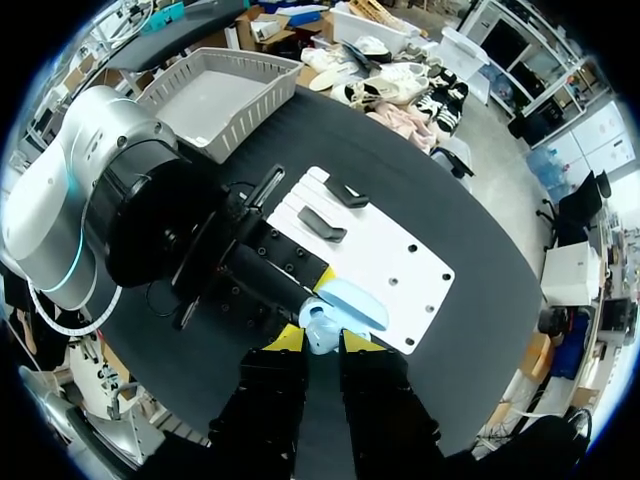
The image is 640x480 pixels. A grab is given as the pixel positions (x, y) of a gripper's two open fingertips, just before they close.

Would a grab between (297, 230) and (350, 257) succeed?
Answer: No

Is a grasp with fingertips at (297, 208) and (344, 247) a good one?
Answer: Yes

